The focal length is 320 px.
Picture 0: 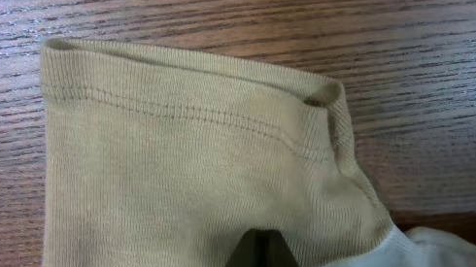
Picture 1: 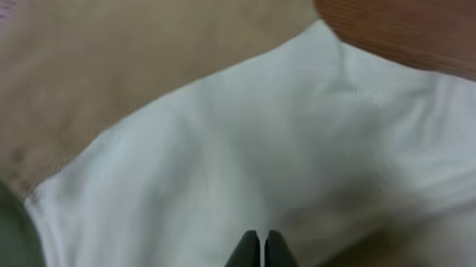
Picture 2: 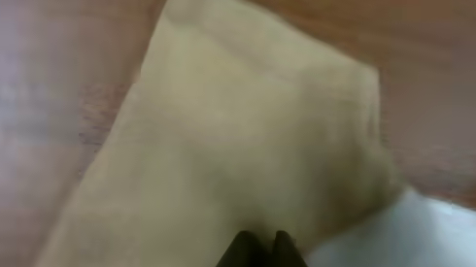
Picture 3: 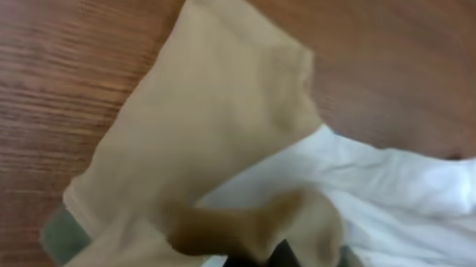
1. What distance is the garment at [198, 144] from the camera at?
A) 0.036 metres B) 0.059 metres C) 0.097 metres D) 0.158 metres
D
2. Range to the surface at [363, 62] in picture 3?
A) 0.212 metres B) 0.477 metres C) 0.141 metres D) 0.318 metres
A
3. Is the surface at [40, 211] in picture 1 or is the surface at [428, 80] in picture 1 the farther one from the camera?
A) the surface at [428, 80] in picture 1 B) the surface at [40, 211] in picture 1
A
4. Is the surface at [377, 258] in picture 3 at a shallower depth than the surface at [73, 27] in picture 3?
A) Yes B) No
B
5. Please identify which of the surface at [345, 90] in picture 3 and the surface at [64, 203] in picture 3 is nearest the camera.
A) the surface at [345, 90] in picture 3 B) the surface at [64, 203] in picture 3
B
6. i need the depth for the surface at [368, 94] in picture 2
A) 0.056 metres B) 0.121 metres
B
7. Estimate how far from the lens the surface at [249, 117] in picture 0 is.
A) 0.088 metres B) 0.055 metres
A
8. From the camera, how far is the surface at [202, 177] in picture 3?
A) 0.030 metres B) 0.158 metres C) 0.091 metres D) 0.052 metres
B
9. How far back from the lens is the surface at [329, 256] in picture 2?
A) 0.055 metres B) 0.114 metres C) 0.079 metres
B
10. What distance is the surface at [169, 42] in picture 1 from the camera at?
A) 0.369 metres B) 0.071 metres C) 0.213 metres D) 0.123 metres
D
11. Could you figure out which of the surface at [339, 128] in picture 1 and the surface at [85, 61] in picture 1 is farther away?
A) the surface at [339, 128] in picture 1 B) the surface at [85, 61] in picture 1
A
